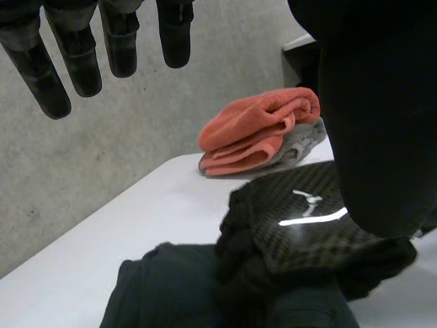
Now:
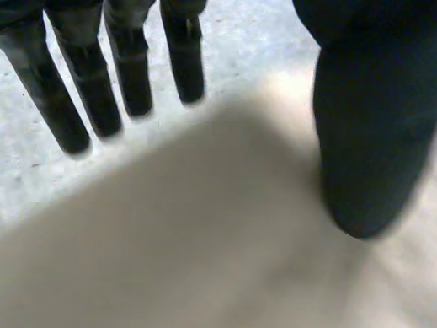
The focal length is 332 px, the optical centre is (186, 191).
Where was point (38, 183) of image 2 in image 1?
out of view
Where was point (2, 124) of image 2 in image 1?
out of view
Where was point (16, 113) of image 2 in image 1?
out of view
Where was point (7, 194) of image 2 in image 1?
out of view
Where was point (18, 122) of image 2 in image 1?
out of view
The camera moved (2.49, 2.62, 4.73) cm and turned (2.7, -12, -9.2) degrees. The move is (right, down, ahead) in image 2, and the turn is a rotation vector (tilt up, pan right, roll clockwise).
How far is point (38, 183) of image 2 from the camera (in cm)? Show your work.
In image 1: out of view, so can't triangulate
Estimated depth ≈ 60.9 cm
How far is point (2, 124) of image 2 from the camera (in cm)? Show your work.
In image 1: out of view, so can't triangulate
Estimated depth ≈ 56.8 cm
